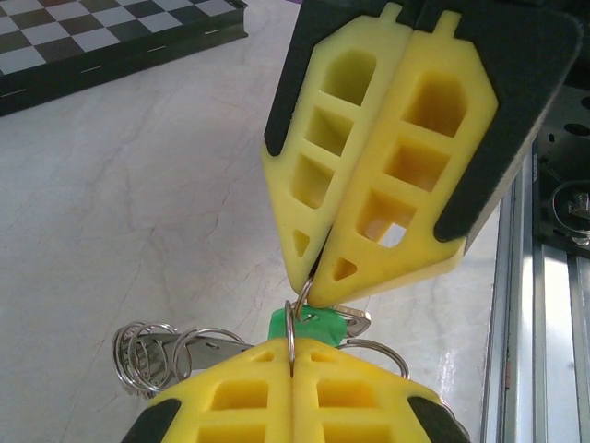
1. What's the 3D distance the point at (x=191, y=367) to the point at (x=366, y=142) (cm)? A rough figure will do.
about 10 centimetres
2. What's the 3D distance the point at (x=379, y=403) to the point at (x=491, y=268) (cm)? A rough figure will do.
about 29 centimetres
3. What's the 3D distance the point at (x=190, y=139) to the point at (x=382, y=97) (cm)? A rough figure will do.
about 33 centimetres
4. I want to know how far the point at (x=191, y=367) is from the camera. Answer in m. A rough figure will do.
about 0.13 metres
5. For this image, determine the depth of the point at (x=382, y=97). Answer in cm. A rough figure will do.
about 7 centimetres
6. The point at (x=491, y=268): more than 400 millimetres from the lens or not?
no
